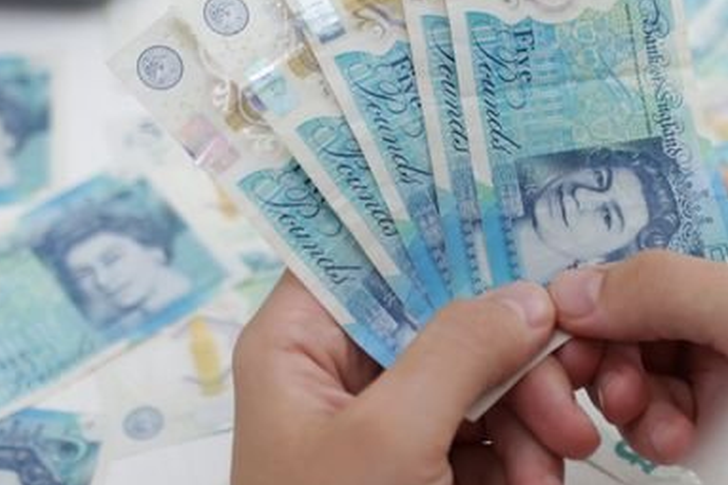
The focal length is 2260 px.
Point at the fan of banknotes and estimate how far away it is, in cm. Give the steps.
Location: (449, 77)
Endpoints: (141, 99), (689, 59)
Size in the image = √((689 − 141)² + (99 − 59)²) = 549 px
Physical size ≈ 14.2 cm
Depth = focal length × physical size ÷ size in the image = 2260 × 14.2 ÷ 549 = 58.5 cm
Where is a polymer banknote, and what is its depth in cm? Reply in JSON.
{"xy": [573, 56], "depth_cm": 59.0}
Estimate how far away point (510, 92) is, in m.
0.583
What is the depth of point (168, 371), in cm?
60.7
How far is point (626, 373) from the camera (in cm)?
56.7
